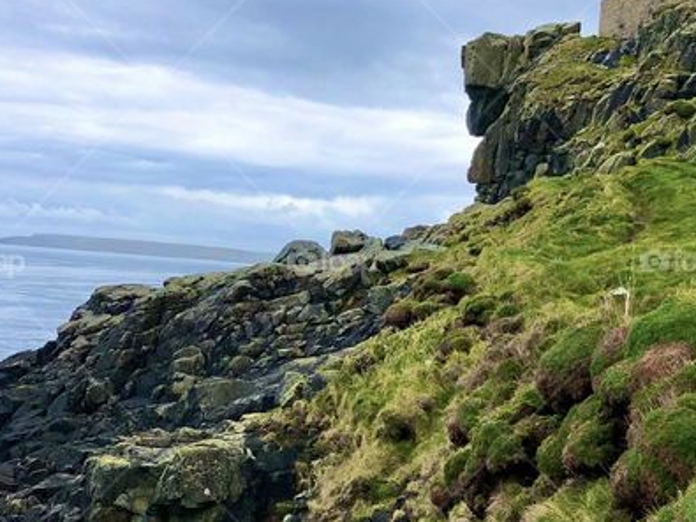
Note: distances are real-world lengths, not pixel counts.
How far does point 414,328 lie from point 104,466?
13861 mm

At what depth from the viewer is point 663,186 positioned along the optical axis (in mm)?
42247

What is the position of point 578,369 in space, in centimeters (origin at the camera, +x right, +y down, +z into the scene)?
(497, 241, 1945)

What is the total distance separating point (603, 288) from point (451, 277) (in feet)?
39.4

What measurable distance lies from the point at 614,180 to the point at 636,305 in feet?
73.8

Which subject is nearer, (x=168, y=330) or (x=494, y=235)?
(x=494, y=235)

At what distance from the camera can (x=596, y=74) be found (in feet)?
253

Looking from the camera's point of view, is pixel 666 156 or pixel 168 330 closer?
pixel 666 156

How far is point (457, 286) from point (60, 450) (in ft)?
105

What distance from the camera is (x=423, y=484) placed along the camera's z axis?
2328 centimetres

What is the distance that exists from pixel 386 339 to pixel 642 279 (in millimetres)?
13059

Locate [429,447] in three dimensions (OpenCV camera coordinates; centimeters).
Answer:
(230, 540, 2528)

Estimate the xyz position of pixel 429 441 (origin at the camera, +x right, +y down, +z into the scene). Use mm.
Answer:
(2340, 5334, 25728)

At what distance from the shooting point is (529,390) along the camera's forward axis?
831 inches

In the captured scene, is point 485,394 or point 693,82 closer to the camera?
point 485,394

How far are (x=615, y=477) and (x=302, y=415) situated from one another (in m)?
20.7

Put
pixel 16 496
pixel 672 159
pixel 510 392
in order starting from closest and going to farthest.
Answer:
1. pixel 510 392
2. pixel 672 159
3. pixel 16 496

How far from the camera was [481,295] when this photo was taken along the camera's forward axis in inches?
1362

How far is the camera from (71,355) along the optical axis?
69.1 metres

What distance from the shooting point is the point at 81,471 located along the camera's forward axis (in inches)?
1996

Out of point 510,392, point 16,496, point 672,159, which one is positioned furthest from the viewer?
point 16,496

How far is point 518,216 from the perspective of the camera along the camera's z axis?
51.3 metres

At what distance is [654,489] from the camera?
1408cm
